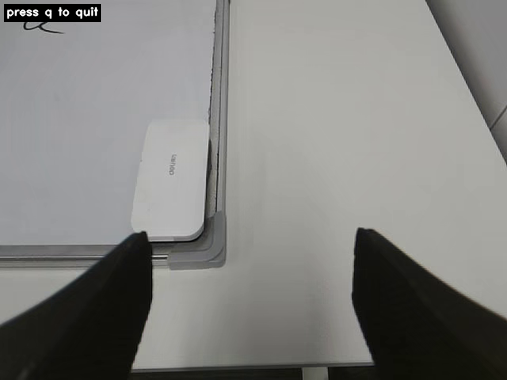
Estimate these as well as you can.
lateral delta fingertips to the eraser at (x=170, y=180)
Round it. 7 cm left
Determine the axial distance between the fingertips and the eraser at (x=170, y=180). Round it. 21 cm
